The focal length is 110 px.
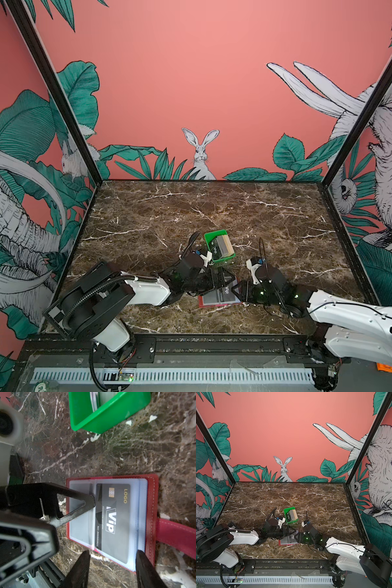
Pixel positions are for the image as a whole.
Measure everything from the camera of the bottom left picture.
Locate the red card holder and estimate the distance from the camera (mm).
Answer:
(152, 500), 103 mm

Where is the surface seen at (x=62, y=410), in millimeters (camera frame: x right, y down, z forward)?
(-69, -150, 237)

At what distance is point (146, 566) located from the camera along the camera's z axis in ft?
0.217

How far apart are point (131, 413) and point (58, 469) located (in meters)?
0.180

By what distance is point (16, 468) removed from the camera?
16.09 inches

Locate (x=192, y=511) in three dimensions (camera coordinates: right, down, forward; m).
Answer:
(0.083, 0.018, 0.086)

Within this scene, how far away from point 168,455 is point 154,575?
95 mm

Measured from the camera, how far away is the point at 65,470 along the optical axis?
229 mm

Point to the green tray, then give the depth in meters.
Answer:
(108,415), 0.122 meters

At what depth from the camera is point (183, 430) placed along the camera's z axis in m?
0.092

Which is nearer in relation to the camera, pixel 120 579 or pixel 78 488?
pixel 120 579

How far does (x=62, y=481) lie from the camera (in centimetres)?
23.7

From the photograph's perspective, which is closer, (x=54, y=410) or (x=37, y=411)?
(x=54, y=410)

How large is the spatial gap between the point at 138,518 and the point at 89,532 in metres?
0.082

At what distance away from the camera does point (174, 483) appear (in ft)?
0.315

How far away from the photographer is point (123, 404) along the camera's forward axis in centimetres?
10.8

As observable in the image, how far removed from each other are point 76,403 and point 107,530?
6.12 inches

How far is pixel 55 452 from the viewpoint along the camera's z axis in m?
0.259
